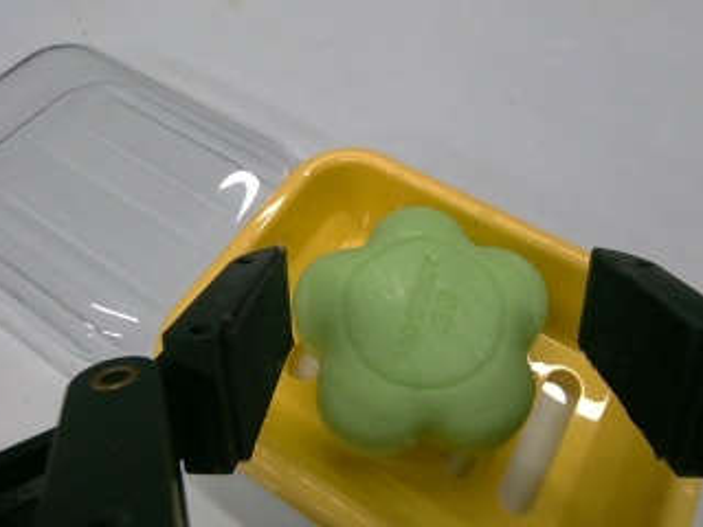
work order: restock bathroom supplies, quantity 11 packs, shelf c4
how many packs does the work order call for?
11 packs
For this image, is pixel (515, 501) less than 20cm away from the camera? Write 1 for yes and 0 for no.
1
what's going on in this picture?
a black gripper is open around a green flower-shaped soap sitting in a yellow dish, with a clear plastic lid beside it on a white surface.
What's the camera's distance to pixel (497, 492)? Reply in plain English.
Pixel (497, 492) lies at roughly 12.6cm from the camera.
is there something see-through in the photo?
yes, there is
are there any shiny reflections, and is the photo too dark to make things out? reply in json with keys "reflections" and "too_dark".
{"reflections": true, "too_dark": false}
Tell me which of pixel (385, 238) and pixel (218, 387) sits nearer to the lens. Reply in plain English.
Looking at pixel (385, 238) and pixel (218, 387), what sits nearer the lens is pixel (218, 387).
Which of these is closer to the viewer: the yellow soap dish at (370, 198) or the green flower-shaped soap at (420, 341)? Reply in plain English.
Out of the yellow soap dish at (370, 198) and the green flower-shaped soap at (420, 341), closest to the camera is the green flower-shaped soap.
